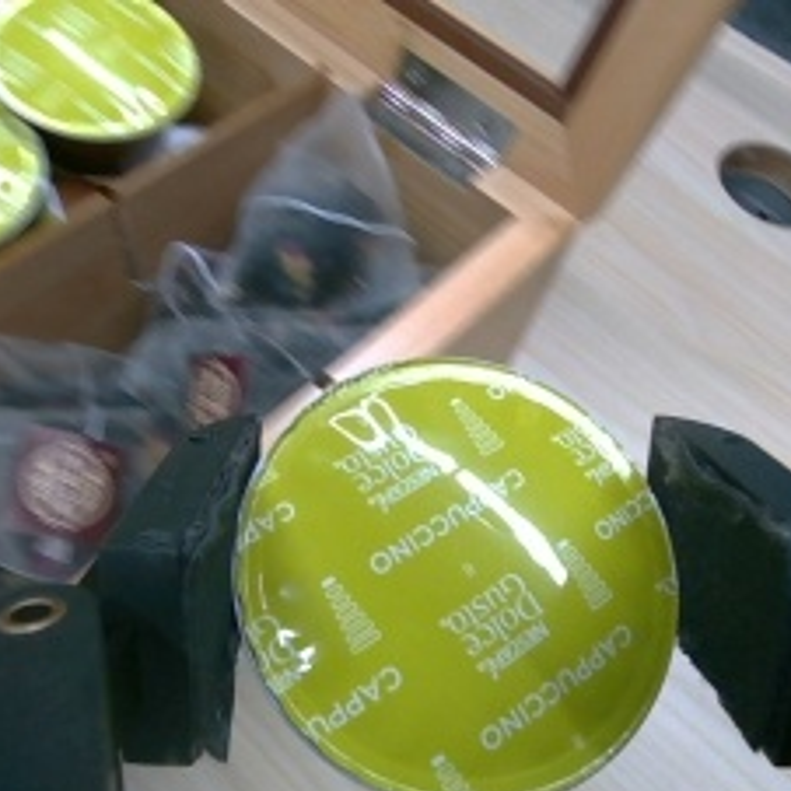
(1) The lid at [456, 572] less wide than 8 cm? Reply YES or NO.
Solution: YES
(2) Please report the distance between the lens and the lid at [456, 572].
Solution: The depth is 0.075 m.
